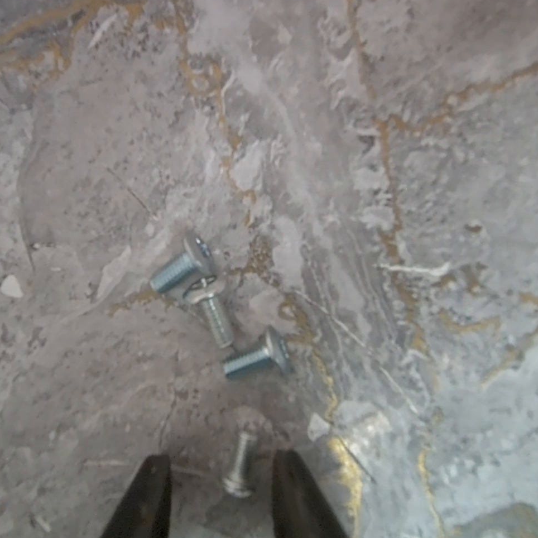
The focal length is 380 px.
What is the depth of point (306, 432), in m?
0.092
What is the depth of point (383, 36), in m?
0.089
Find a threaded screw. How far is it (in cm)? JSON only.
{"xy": [236, 479], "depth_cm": 9.2}
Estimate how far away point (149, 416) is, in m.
0.093
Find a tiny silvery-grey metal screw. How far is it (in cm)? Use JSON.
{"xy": [266, 354], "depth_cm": 8.9}
